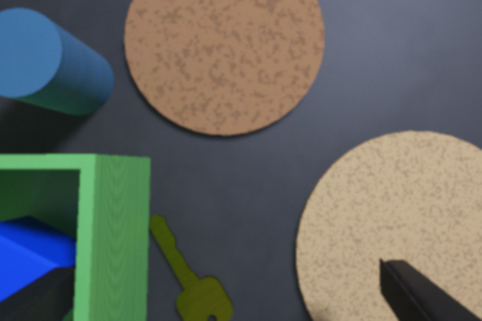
In the gripper's forward direction, the gap from the tips to the cube measures 1.3 centimeters.
I need to move sideways to line up with the cylinder, and the move is 6.1 centimeters left.
The TCP must translate sideways to align with the bin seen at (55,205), by 7.5 centimeters left.
Seen from the wrist camera, the key sits off the gripper axis vertically, at 2.3 centimeters down.
Measured against the claw, the cube lies left.
The lateral offset of the coaster seen at (224,38) from the gripper fingertips is 0.6 centimeters left.
Measured against the claw, the key lies left.
Lining up the fingers on the coaster seen at (421,223) means moving them 7.5 centimeters right and 0.3 centimeters up.
